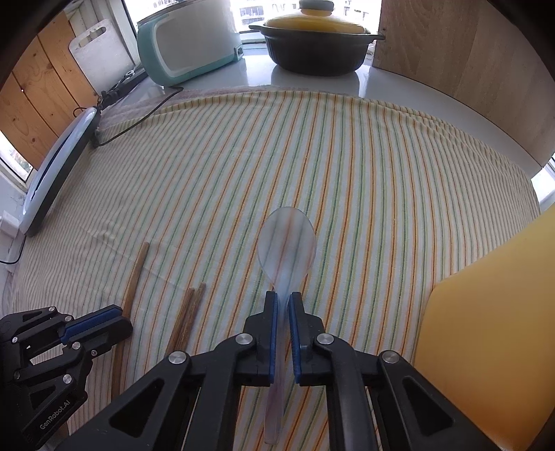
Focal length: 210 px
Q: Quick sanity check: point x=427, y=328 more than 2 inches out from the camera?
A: Yes.
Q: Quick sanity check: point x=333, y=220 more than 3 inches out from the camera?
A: Yes.
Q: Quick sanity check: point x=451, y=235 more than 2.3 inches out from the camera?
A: Yes.
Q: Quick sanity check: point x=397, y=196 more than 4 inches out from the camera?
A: Yes.
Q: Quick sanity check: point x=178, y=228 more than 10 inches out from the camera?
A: No.
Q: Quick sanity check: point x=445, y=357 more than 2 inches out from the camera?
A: Yes.
